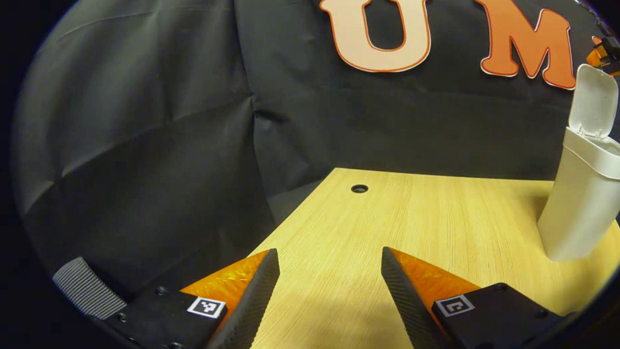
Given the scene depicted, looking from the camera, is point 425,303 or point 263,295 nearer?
point 425,303

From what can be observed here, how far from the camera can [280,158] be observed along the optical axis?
2.137 ft

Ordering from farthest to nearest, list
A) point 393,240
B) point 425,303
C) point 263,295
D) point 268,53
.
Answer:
point 268,53, point 393,240, point 263,295, point 425,303

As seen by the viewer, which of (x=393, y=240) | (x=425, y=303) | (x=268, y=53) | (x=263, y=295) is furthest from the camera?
(x=268, y=53)

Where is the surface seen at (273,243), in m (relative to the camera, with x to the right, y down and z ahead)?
(-0.073, 0.152, 0.396)

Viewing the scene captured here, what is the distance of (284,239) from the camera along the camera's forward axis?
1.323 ft

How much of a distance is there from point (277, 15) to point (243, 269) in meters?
0.637

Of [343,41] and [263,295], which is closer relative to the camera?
[263,295]

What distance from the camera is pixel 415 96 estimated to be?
430 millimetres

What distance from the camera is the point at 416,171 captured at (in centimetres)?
53.4

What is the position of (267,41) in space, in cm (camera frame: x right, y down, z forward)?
(-12.8, -41.1, 47.7)

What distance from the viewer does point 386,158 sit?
0.554 meters

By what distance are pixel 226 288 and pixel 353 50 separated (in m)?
0.548

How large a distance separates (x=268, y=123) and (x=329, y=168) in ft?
0.782

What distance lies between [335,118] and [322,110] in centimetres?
4.5

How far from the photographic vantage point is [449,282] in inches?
2.98

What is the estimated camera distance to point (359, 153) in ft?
1.909

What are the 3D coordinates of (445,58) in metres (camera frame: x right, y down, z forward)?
(0.298, -0.292, 0.343)

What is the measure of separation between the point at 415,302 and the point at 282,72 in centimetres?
60.2

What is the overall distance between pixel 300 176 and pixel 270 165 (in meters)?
0.101

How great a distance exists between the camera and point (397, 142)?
516 millimetres

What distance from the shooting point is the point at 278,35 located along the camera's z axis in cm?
46.1

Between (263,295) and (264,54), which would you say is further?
(264,54)
